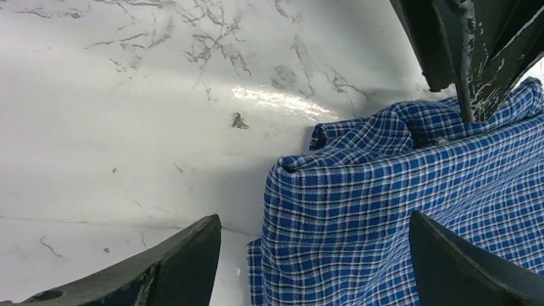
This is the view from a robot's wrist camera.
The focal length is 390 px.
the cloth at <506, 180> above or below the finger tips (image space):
above
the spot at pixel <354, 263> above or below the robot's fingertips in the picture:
below
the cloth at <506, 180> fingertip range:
121 millimetres
